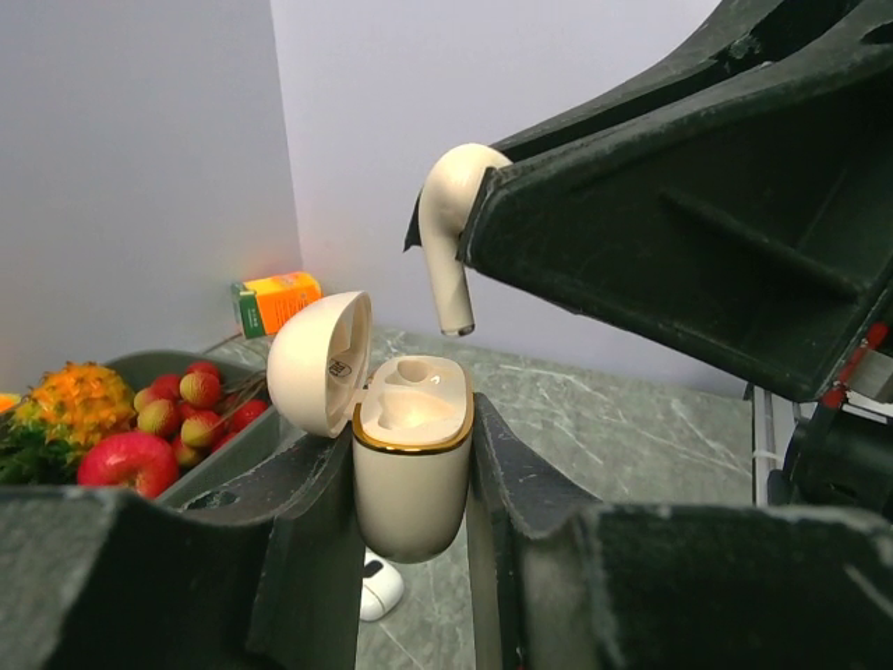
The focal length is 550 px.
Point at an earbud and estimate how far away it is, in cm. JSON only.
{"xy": [451, 187], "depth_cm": 8.3}
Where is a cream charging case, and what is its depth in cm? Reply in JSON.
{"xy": [410, 412], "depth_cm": 11.2}
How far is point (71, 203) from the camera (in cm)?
62.4
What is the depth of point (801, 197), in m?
0.105
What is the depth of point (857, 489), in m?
0.359
